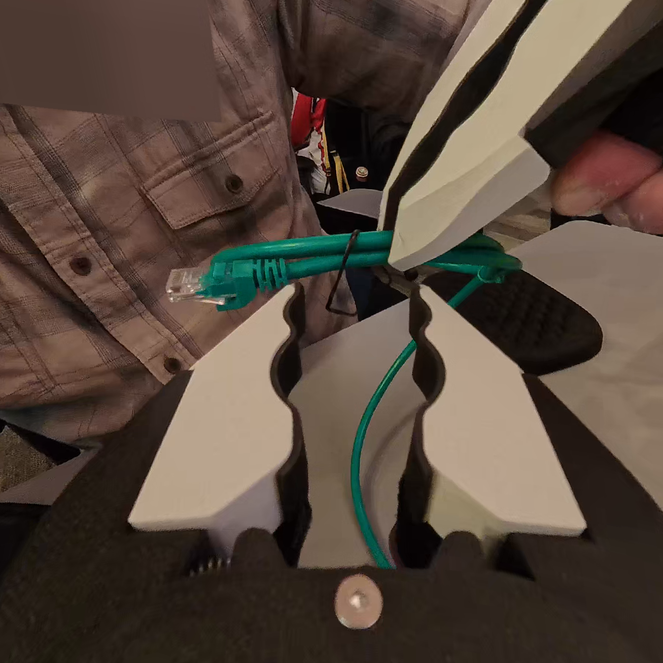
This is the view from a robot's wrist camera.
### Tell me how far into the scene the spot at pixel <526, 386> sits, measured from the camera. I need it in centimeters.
It's about 9 cm away.

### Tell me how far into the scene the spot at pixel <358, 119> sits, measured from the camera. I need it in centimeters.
The spot at pixel <358, 119> sits about 151 cm away.

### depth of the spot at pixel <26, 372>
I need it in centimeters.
Around 27 cm.

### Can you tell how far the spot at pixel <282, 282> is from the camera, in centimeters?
14 cm.

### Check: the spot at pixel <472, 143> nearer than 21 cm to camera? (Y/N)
Y

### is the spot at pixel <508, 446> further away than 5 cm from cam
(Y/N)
Y

